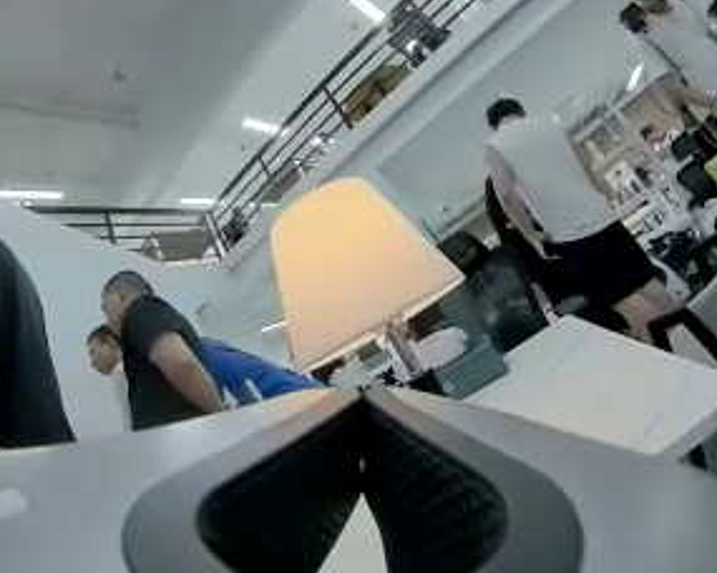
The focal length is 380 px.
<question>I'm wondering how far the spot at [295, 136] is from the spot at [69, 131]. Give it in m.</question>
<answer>3.53 m.</answer>
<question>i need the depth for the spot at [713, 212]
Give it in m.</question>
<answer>1.87 m.</answer>
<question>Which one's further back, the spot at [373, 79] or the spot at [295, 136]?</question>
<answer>The spot at [295, 136].</answer>
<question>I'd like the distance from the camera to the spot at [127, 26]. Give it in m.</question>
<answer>3.59 m.</answer>
